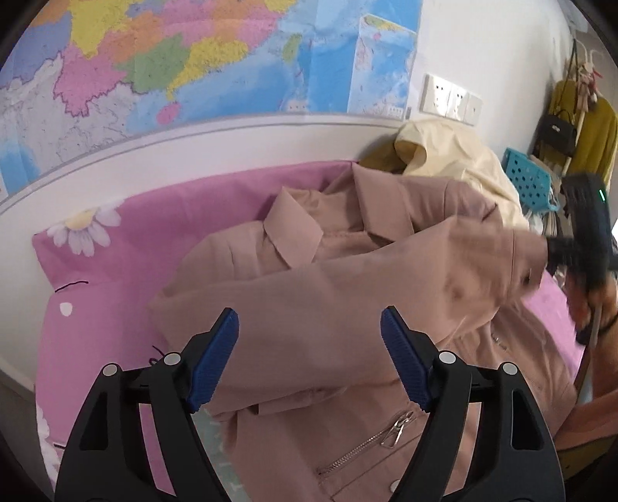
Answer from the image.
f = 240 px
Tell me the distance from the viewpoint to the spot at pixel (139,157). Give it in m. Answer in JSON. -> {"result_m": 0.248}
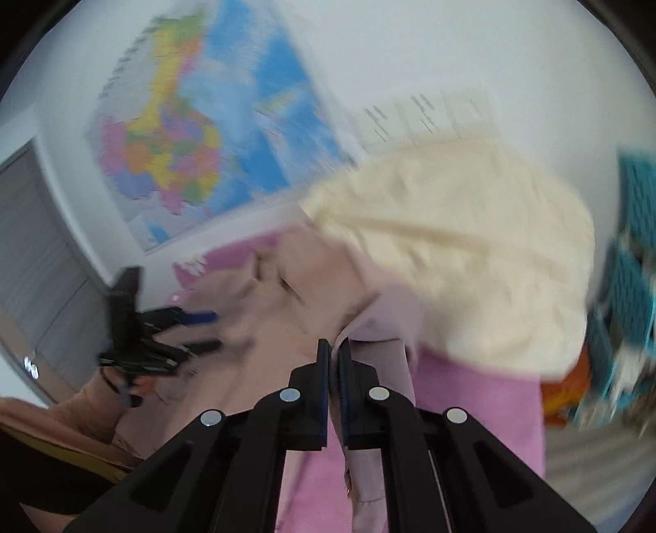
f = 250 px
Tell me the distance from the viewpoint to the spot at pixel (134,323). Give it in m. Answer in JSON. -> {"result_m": 0.254}
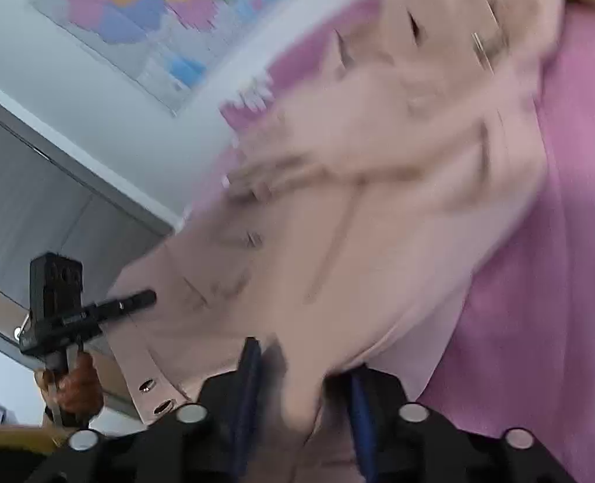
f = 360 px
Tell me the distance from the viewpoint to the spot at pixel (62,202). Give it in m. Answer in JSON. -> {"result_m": 1.421}
